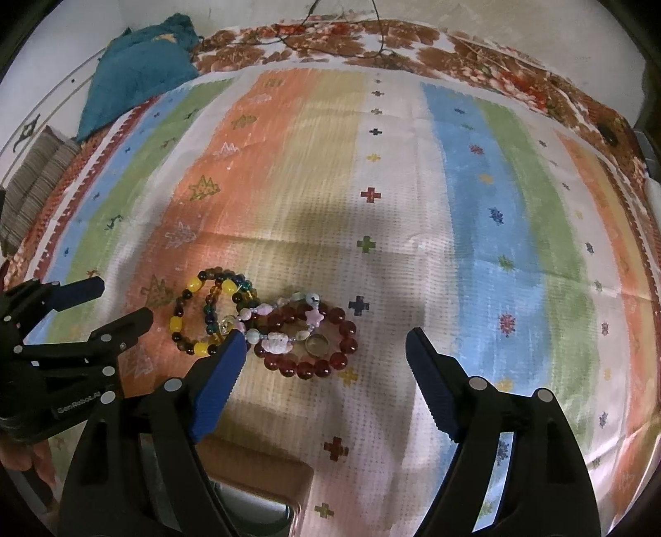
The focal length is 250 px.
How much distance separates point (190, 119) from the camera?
0.34 m

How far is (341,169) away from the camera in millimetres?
265

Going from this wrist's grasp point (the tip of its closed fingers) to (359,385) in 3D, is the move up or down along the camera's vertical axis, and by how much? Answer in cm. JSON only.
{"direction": "down", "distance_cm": 4.9}

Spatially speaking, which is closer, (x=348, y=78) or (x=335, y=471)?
(x=335, y=471)

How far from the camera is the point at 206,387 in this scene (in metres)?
0.07

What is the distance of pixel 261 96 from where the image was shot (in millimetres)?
350

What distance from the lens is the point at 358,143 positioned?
284 millimetres

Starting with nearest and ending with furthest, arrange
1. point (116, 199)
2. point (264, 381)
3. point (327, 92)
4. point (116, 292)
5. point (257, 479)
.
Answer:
point (257, 479) → point (264, 381) → point (116, 292) → point (116, 199) → point (327, 92)

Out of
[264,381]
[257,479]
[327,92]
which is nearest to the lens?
[257,479]

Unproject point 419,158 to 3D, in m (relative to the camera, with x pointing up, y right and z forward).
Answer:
(0.134, 0.108, 0.270)

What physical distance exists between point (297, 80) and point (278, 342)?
0.45 m

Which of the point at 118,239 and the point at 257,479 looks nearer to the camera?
the point at 257,479

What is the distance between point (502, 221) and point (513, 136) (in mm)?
232

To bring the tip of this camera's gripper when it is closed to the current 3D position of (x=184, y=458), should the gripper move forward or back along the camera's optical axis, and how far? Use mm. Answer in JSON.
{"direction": "back", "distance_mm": 87}

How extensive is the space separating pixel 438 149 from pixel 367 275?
20.3cm

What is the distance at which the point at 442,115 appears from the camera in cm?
31.8

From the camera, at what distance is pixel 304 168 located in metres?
0.27

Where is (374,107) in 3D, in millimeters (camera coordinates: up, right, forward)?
(244, 67, 322)

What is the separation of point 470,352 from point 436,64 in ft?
2.03

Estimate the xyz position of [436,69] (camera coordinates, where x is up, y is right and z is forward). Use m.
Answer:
(0.460, 0.244, 0.406)

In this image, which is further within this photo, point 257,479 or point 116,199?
point 116,199

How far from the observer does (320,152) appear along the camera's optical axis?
0.916ft

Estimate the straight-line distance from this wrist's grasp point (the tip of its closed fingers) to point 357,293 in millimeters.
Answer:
81

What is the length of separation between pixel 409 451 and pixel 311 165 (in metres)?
0.29

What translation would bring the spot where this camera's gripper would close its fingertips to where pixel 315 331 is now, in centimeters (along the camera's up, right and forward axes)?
(-1.1, -1.3, 6.5)

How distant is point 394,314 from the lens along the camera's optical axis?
0.20 meters

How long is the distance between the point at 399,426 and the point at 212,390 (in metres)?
0.14
